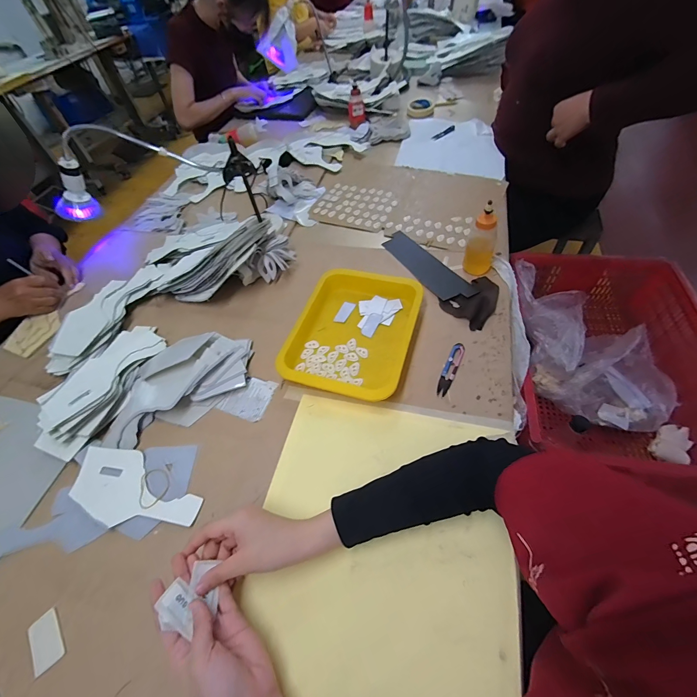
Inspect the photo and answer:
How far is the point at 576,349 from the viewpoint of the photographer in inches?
32.51

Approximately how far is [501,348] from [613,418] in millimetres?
482

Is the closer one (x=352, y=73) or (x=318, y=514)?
(x=318, y=514)

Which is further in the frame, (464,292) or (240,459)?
(464,292)

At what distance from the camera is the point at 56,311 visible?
0.690m

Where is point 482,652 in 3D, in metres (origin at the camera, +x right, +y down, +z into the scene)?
(0.137, 0.309, 0.334)

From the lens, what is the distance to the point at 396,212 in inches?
32.99

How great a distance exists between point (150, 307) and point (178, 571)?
0.501 meters

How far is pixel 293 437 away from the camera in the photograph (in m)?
0.478

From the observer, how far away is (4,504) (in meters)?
0.459

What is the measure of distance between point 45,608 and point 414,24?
2204 millimetres

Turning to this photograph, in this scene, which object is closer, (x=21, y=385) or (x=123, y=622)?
(x=123, y=622)

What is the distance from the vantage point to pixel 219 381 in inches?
21.06

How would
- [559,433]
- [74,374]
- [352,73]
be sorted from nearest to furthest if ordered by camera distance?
[74,374] < [559,433] < [352,73]

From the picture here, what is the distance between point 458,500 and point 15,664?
1.717 ft

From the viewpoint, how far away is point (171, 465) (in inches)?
18.70

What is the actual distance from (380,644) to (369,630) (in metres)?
0.017

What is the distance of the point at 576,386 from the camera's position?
0.821m

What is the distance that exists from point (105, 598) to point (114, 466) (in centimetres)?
16.2

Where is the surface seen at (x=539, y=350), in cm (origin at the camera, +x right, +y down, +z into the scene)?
(50.7, 0.5, 86.9)

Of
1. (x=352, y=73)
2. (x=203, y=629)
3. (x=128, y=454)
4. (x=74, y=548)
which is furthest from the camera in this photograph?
(x=352, y=73)

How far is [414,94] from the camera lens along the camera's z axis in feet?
4.172

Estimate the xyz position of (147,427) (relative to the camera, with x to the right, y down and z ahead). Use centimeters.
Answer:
(-31.3, 12.4, 51.1)
